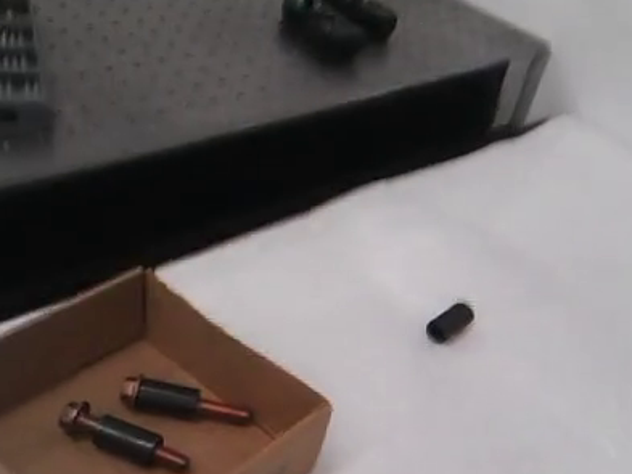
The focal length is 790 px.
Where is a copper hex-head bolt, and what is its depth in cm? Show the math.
Pixel: (119, 437)
Edges: (61, 411), (189, 467)
Size in pixels = sqrt((189 - 61)^2 + (467 - 411)^2) = 140 px
True size ≈ 7.6 cm
Distance from the camera = focal length * true size / size in pixels = 790 * 7.6 / 140 = 42.9 cm
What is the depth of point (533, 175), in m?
0.772
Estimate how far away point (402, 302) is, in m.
0.583
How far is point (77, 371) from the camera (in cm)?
47.2
